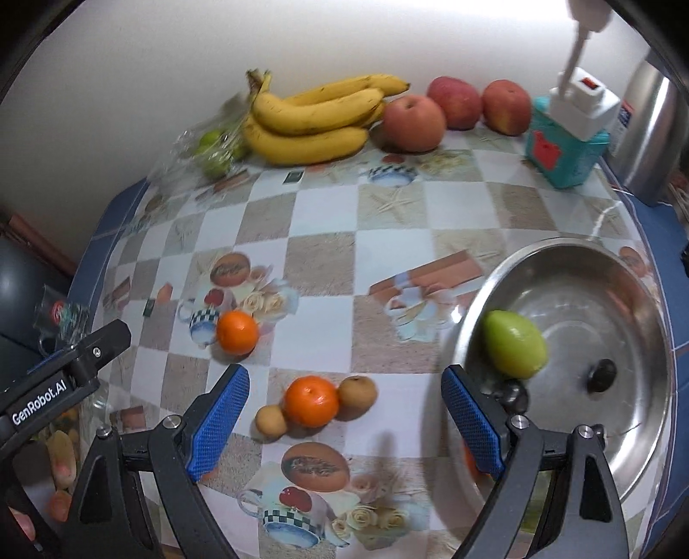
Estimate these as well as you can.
Depth-wise, which is further back, the point at 299,112 or the point at 235,508? -> The point at 299,112.
I'm trying to tell which is farther from the camera, the point at 340,152 or the point at 268,327. -> The point at 340,152.
What is the range offset of the point at 181,130 behind the point at 270,383? -> 0.168 m.
need distance the point at 299,112 to the point at 235,508 -> 0.410 m.
If I'm looking through this camera, how far away is the point at 405,513? -> 0.138 m.
If you measured straight from the point at 181,130 to the point at 340,152 with a ruler, what would you get? -> 0.366 m.
Between the point at 270,383 and the point at 268,327, what's the distance? -> 0.049 m.
